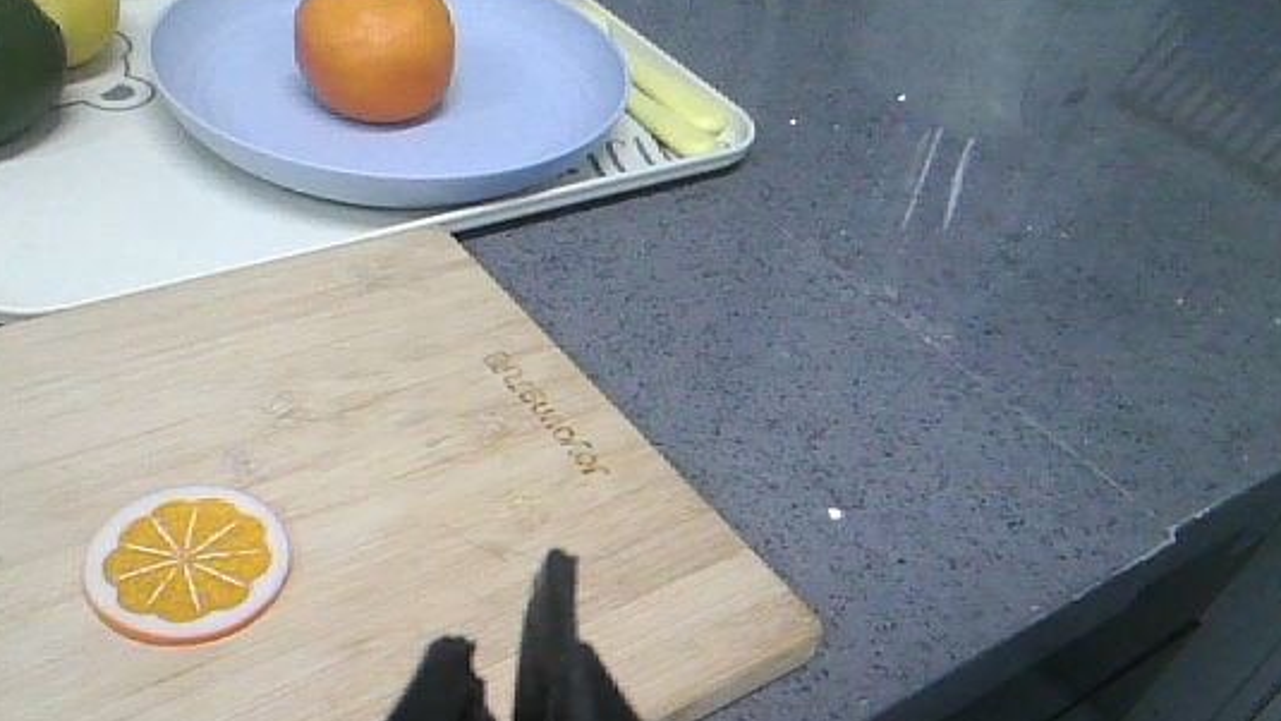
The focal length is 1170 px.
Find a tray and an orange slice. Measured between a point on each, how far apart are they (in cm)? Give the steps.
Tray: at (104, 207), depth ≈ 49.1 cm
Orange slice: at (190, 561), depth ≈ 34.1 cm
Gap across the image ≈ 15.5 cm
Depth gap = 49.1 - 34.1 = 15.0 cm
Distance = sqrt(gap across the image^2 + depth gap^2) = sqrt(15.5^2 + 15.0^2) = 21.6 cm
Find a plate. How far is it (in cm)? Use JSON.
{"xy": [539, 77], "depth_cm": 60.0}
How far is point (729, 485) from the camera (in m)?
0.41
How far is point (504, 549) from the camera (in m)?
0.36
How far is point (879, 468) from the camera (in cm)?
42.2
